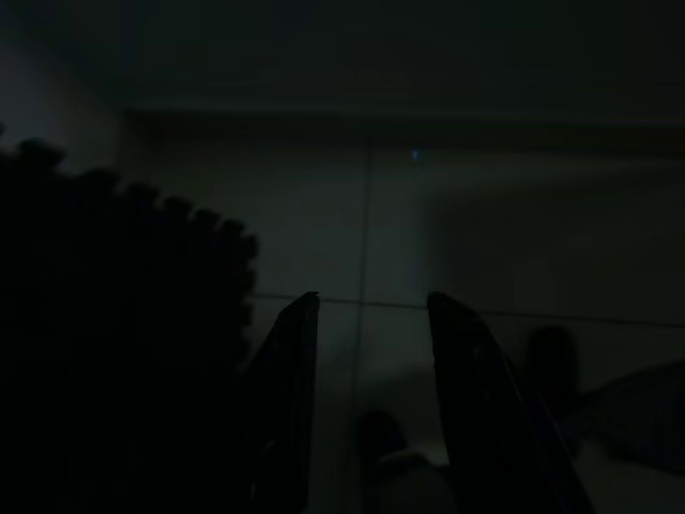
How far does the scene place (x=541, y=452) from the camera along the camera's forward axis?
6.2 centimetres

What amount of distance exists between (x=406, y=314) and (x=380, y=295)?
0.05 m

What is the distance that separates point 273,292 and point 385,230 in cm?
20.0

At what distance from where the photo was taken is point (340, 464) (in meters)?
0.60

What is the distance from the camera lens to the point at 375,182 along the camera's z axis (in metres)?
0.70

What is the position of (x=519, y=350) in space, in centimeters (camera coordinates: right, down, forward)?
(25.5, 13.1, 61.5)

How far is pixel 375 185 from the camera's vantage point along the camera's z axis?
69.9 cm

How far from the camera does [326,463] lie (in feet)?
1.97

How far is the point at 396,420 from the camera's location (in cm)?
60.2

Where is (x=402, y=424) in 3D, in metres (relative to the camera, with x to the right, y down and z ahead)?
(0.085, 0.233, 0.602)

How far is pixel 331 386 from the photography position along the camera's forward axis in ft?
2.04

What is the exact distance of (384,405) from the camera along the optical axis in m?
0.61

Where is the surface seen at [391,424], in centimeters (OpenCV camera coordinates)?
(6.7, 23.1, 59.7)

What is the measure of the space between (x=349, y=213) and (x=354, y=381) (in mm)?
259

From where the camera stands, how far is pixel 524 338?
622mm
